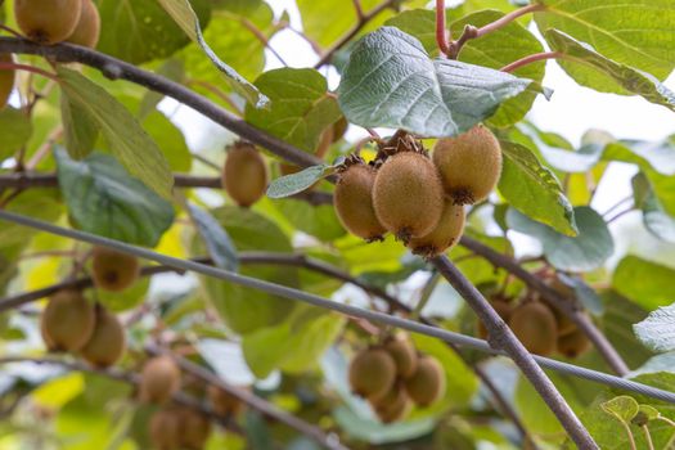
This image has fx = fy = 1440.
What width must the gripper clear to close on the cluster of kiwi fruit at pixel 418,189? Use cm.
Around 12.0 centimeters across.
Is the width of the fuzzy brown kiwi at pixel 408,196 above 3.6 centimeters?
yes
